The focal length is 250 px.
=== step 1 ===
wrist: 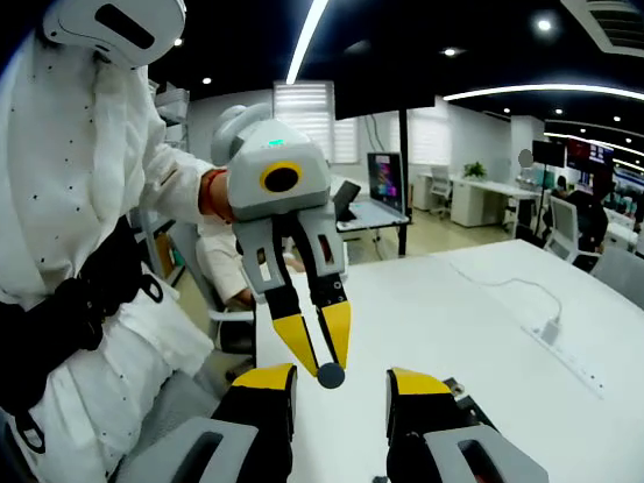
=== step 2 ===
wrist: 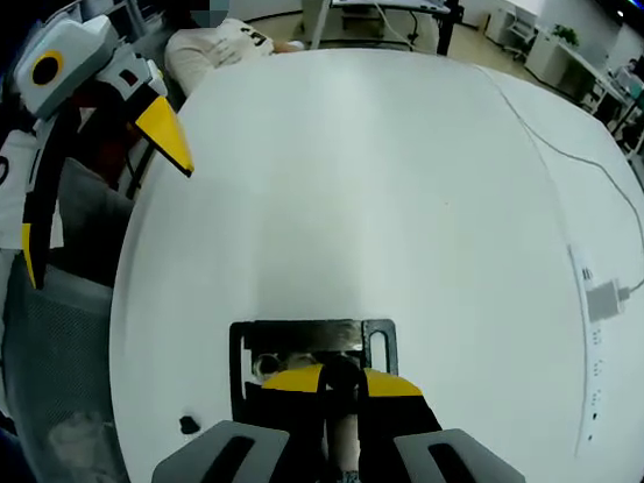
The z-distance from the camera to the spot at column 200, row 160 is 0.3 m.
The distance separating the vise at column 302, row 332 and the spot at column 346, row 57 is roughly 0.5 m.
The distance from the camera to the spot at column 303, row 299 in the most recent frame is 0.2 m.
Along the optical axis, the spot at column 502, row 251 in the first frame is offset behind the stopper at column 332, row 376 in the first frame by 0.7 m.
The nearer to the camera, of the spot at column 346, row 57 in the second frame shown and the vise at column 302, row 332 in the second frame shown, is the vise at column 302, row 332 in the second frame shown.
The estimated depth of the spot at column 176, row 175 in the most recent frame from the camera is 0.3 m.
